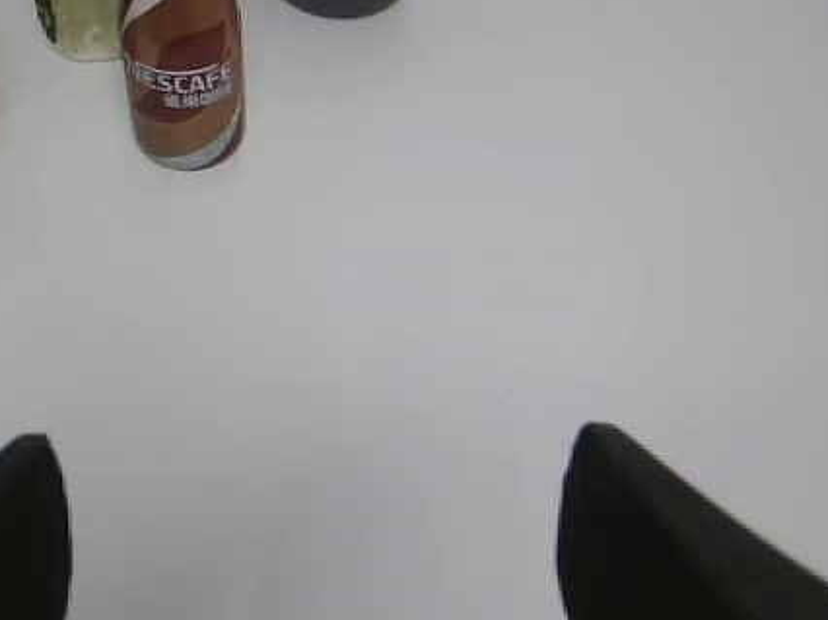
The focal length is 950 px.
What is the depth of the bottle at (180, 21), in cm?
41.8
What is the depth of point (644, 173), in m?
0.48
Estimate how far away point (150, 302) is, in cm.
42.6
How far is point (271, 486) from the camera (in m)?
0.38
